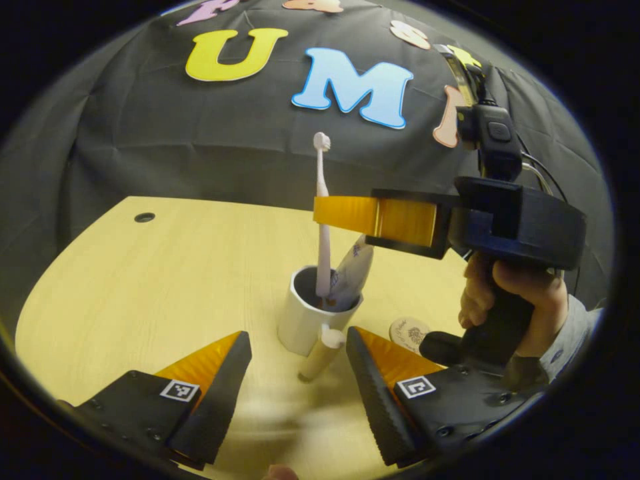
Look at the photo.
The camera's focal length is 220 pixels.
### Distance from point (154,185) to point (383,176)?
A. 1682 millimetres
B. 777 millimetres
B.

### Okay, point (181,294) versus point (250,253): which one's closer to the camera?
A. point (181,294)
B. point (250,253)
A.

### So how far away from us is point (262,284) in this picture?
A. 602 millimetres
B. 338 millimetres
B.

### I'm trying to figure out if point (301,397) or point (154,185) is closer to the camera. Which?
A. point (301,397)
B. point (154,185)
A.

